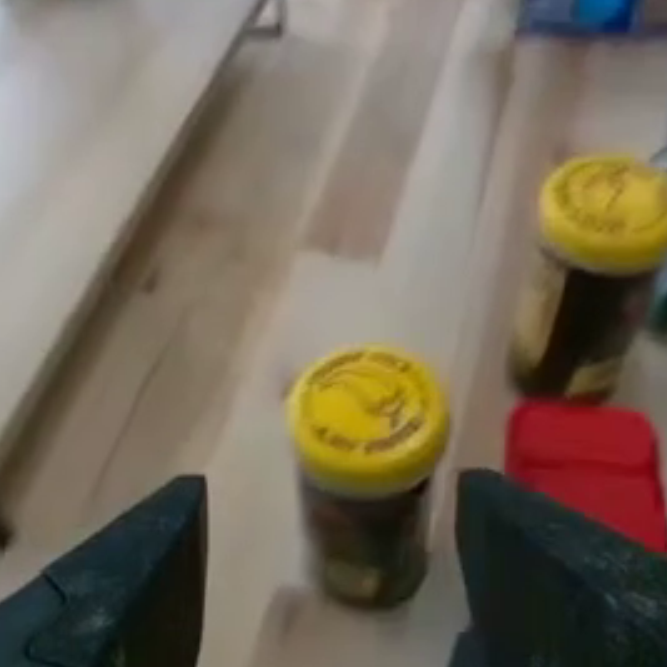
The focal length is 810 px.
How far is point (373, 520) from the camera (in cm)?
25.3
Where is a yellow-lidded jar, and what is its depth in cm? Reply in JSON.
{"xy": [370, 408], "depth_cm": 24.0}
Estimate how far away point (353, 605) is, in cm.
31.3
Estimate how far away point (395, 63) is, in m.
0.533
